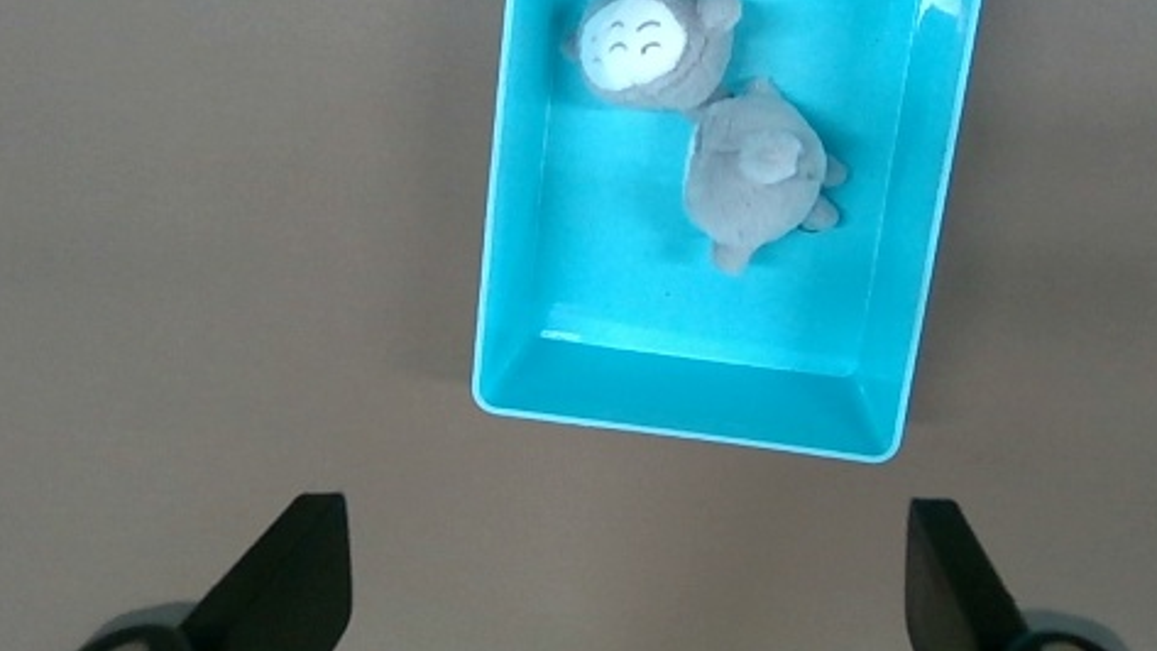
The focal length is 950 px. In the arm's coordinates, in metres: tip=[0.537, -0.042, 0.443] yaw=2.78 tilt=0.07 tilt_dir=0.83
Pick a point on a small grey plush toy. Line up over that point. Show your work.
Small grey plush toy: pixel (759, 170)
Where the gripper would land: (687, 199)
Error right in the picture ~ 0.039 m
Error up in the picture ~ 0.021 m
Picture right, in the arm's axes = (cos(yaw), sin(yaw)) = (cos(2.78), sin(2.78)) = (-0.935, 0.354)
Picture up, in the arm's axes = (-sin(yaw), cos(yaw)) = (-0.354, -0.935)
Move = error right * picture right + error up * picture up = 0.039 * (-0.935, 0.354) + 0.021 * (-0.354, -0.935) = (-0.044, -0.006) m
Goal = tip + move = (0.537, -0.042) + (-0.044, -0.006) = (0.493, -0.048) m
Length of the move = sqrt((-0.044)**2 + (-0.006)**2) = 0.044 m
Lined up already (within 0.02 m)? 0.044 >= 0.02, so no
